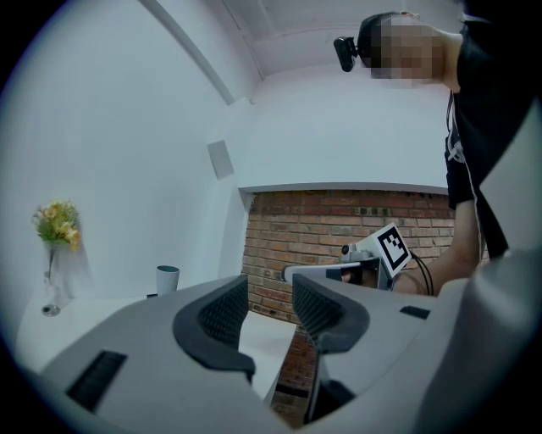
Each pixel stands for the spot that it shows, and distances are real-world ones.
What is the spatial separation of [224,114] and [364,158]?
947 mm

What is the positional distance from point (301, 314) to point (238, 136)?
905 millimetres

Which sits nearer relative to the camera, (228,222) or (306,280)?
(306,280)

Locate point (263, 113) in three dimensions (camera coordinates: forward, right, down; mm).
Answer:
(883, -59, -845)

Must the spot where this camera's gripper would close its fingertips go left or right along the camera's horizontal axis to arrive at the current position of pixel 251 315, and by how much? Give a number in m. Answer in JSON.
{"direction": "left", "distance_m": 0.090}

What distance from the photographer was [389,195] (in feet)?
1.888

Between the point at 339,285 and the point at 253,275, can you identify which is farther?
the point at 253,275

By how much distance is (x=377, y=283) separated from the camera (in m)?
0.122

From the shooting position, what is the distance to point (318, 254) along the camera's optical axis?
0.646 metres

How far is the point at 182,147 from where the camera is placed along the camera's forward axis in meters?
0.526

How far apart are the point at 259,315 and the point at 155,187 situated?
2.347 feet

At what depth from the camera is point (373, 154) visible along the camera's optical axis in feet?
1.727

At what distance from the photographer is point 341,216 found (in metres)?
0.651

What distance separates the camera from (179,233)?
0.553m

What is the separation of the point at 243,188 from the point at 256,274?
53.0 cm

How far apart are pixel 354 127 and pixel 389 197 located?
1.507ft

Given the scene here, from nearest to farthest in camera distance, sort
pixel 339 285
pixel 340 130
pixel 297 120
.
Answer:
pixel 339 285, pixel 340 130, pixel 297 120

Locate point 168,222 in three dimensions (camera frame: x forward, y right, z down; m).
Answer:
(0.495, -0.472, 0.030)

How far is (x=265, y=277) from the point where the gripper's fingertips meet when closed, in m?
0.674

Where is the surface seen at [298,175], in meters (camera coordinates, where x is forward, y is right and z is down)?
(0.647, 0.145, -0.211)

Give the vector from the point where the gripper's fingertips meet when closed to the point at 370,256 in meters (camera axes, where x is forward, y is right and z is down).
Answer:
(0.041, 0.134, 0.004)

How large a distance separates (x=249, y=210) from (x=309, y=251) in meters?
0.463

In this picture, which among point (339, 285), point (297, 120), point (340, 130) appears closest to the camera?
point (339, 285)

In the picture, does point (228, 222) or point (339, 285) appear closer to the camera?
point (339, 285)

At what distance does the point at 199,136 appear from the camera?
611 mm

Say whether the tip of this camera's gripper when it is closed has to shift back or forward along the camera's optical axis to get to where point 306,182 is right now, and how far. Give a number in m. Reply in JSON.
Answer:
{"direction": "forward", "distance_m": 0.516}

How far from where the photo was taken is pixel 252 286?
2.361 ft
